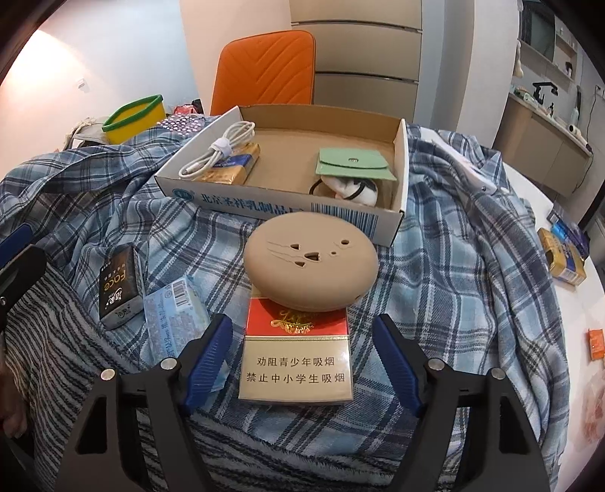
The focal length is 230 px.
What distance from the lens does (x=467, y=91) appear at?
640 millimetres

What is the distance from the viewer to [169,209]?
0.623 feet

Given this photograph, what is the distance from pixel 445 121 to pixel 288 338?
54.10 inches

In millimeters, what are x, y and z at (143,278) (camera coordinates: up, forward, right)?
(-19, 160, -132)

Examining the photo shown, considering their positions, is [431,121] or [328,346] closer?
[328,346]

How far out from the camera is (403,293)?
0.14 m

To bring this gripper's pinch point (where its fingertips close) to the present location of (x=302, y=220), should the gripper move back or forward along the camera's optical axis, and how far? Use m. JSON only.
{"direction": "forward", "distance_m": 0.025}

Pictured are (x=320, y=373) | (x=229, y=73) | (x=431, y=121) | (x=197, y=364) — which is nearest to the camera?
(x=197, y=364)

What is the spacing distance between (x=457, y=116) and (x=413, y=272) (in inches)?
45.03

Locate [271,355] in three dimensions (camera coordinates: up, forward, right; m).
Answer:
(-0.050, 0.108, -0.016)

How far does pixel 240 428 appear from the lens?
10.0 cm

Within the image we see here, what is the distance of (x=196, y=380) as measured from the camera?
66 millimetres

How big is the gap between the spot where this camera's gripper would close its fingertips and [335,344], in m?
0.03

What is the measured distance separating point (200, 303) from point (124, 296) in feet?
0.23

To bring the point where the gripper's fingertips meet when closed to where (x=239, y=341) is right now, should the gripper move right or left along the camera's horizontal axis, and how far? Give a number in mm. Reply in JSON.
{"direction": "left", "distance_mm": 40}

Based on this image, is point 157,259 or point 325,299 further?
point 157,259

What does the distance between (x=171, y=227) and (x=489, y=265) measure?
0.910ft

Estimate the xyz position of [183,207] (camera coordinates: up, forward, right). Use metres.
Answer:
(0.045, 0.194, -0.111)

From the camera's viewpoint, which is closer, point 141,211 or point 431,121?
point 141,211

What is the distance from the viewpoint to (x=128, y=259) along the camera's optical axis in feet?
0.52

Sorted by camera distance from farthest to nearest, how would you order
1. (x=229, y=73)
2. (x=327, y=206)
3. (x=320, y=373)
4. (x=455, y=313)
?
(x=229, y=73)
(x=327, y=206)
(x=455, y=313)
(x=320, y=373)

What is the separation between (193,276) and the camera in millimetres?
171

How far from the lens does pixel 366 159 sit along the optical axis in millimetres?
207

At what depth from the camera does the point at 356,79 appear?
2.409 ft

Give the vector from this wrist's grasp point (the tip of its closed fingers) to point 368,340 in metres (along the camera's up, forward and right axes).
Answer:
(-0.016, 0.004, 0.040)

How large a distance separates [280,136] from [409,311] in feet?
0.89

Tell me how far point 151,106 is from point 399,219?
46.3 cm
